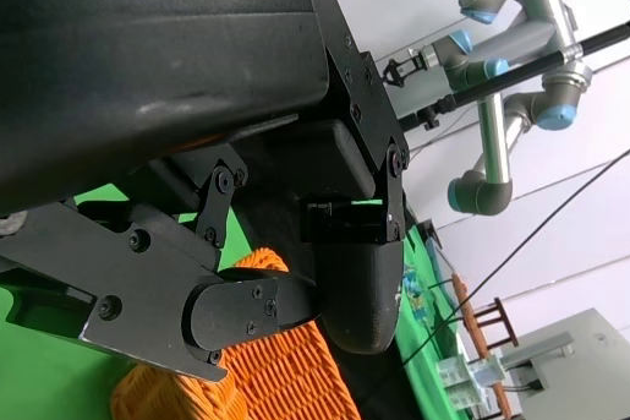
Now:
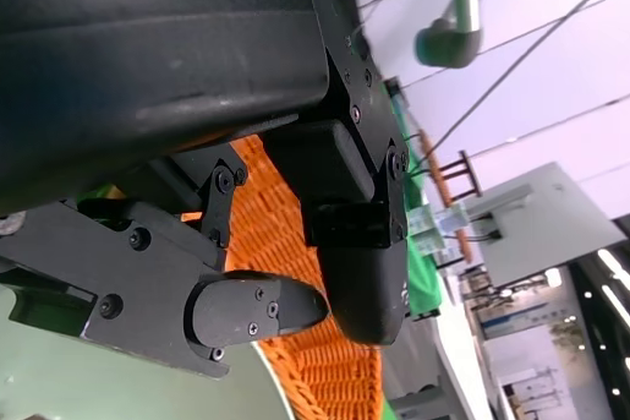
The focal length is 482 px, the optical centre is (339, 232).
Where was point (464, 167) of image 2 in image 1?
[499, 314]
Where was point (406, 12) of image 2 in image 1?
[439, 162]
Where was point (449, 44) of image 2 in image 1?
[480, 192]
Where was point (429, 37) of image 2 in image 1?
[461, 185]
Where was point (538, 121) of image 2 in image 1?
[574, 266]
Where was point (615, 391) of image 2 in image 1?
out of view
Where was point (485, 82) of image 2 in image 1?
[517, 227]
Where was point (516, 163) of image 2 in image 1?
[554, 307]
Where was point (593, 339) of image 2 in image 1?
out of view
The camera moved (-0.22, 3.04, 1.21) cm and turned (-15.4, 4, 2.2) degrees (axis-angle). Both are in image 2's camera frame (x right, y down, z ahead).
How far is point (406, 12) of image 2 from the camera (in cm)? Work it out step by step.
In image 1: (439, 162)
Lens distortion: small
Without the rotation = (439, 162) rotated by (15.4, -4, -2.2) degrees = (405, 19)
Shift in y = 19 - 12 = 7 px, too small to triangulate
Depth ~ 186.0 cm
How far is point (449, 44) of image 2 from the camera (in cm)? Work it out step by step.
In image 1: (480, 192)
Lens distortion: small
Without the rotation = (480, 192) rotated by (15.4, -4, -2.2) degrees = (447, 52)
Shift in y = 52 - 44 = 8 px, too small to triangulate
Depth ~ 147.7 cm
